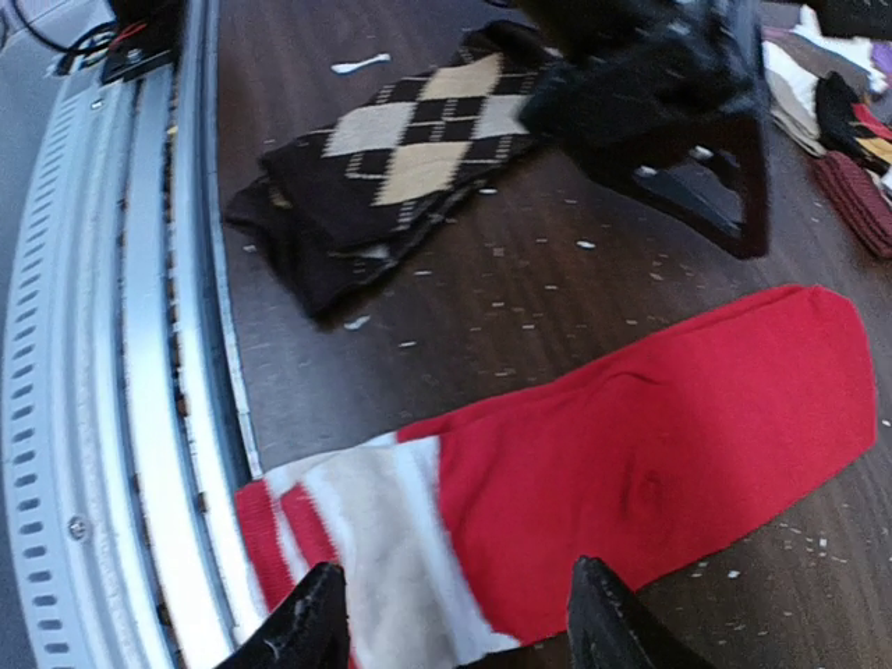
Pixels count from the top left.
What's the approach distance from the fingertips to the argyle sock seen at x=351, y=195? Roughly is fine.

14 centimetres

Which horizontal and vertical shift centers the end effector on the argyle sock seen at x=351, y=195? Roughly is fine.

Left: 5 centimetres / up: 6 centimetres

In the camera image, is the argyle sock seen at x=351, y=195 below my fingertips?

No

